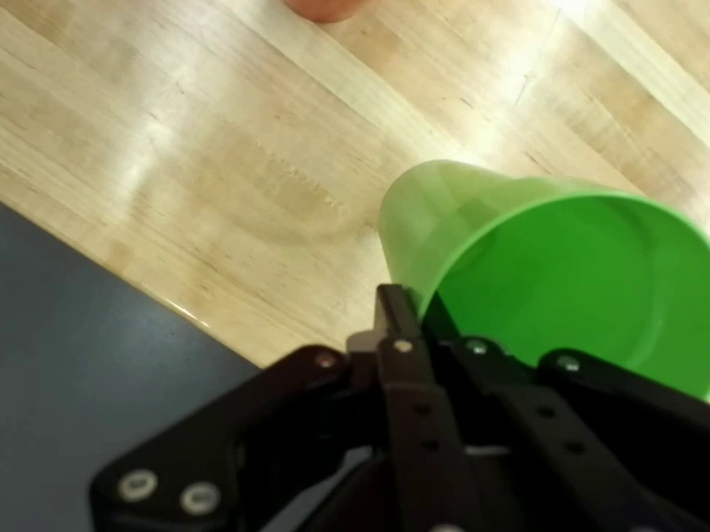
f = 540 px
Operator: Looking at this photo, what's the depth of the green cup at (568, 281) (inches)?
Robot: 8.9 in.
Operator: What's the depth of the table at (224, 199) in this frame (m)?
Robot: 0.350 m.
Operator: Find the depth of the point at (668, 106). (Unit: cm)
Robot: 39.6 cm.
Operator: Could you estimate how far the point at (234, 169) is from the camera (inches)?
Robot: 13.7 in.
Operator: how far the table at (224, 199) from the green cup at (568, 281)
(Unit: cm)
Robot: 21.7 cm.
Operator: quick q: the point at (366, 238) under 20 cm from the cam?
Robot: No.
